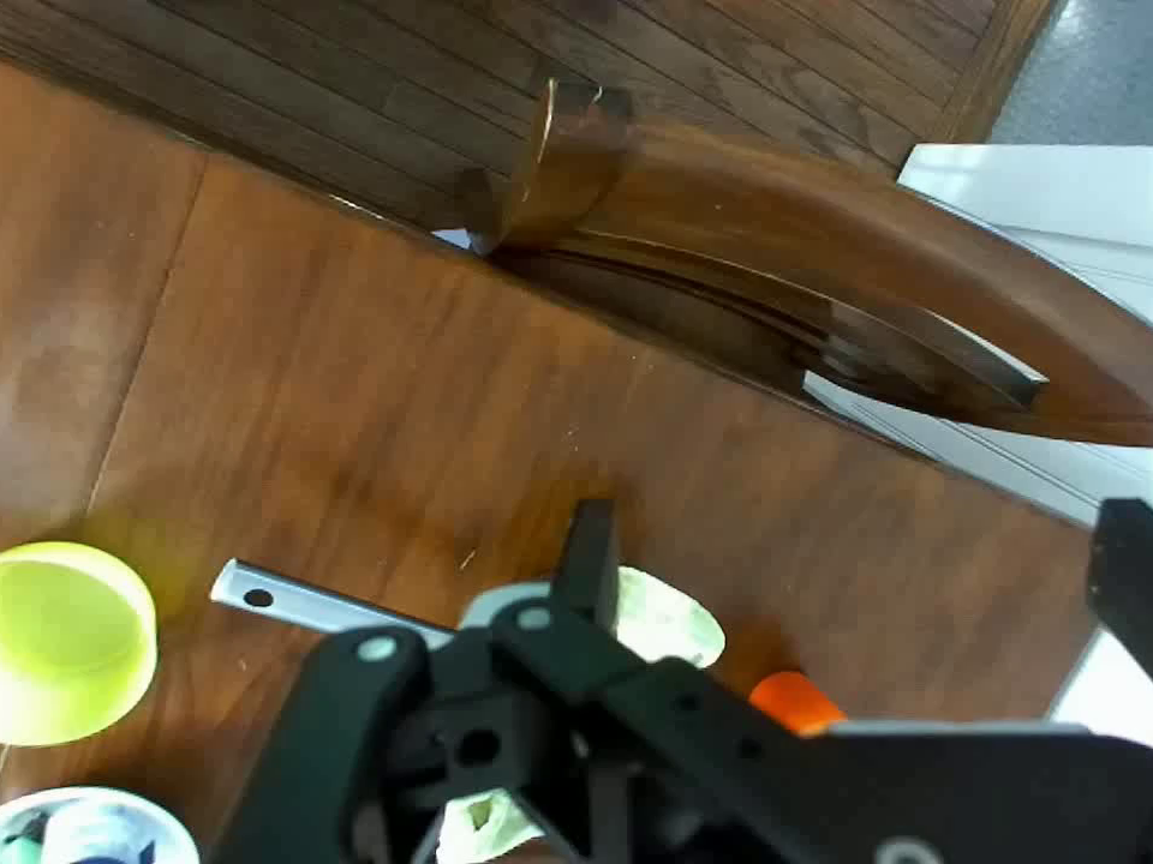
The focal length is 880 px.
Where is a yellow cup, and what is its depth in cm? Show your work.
Pixel: (36, 622)
Opposite edges: (36, 544), (36, 744)
Size in pixels = 744 - 544 = 200 px
Actual size ~ 11.8 cm
Depth = focal length * actual size / size in pixels = 880 * 11.8 / 200 = 51.9 cm
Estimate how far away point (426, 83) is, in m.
1.171
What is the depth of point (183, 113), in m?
1.104
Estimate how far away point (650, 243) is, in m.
0.498
